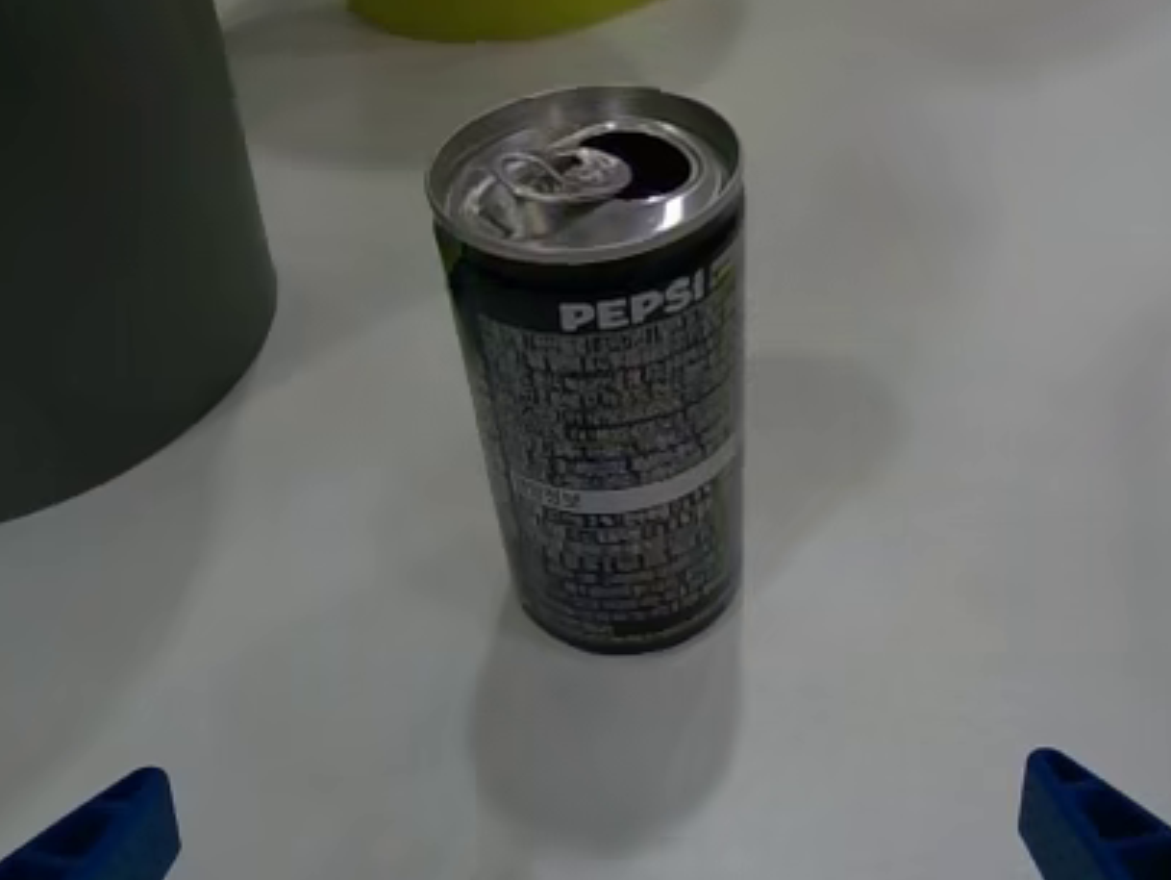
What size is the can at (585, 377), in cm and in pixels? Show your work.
Actual size ≈ 11.1 cm
Edge pixels: (585, 88), (585, 647)
Size in pixels = 647 - 88 = 559 px
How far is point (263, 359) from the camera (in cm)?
32.3
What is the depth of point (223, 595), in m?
0.263
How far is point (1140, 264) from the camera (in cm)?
32.1
